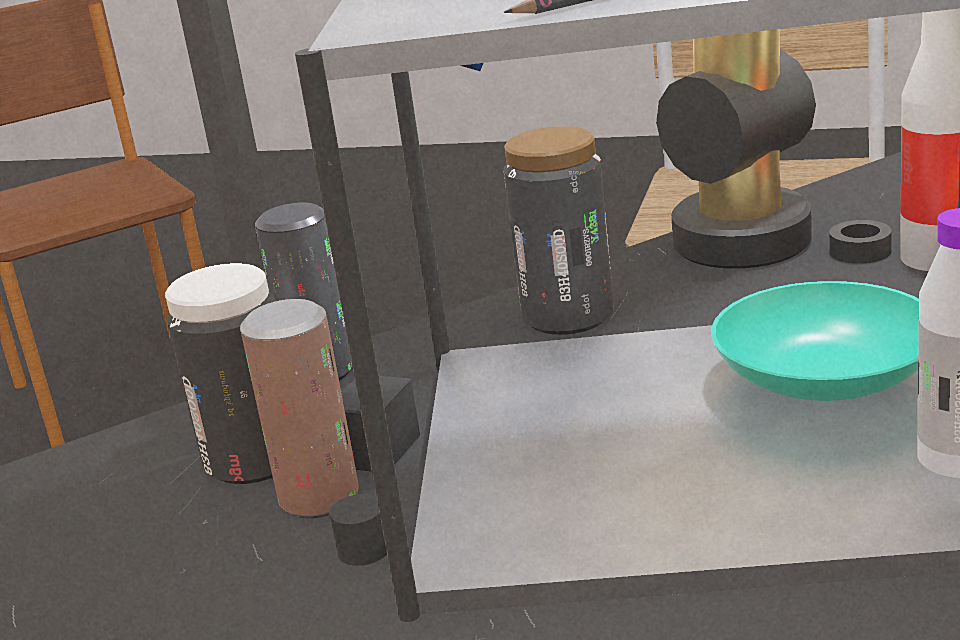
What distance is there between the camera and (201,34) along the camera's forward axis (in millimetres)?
2347

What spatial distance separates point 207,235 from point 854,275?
3085mm

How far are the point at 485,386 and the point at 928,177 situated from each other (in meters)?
0.39

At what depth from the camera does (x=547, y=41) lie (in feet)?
2.02

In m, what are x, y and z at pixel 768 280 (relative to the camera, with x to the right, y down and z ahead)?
(0.237, -0.032, 1.104)

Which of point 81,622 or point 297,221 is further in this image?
point 297,221

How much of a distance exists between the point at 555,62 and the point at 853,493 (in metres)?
3.62

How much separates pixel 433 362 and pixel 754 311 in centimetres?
25.0

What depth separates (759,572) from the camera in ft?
2.40

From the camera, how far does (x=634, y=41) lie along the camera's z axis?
0.61m

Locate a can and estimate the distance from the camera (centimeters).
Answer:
[300,406], 82.2 centimeters

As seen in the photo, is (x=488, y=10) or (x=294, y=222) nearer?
(x=488, y=10)

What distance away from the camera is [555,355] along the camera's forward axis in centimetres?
99.5

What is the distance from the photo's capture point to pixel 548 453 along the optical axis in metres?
0.87

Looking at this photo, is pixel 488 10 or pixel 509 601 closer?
pixel 488 10

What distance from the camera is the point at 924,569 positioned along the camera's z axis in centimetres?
72.8

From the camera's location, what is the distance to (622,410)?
35.70 inches

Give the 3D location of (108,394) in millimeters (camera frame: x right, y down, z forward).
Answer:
(-846, 170, 3060)
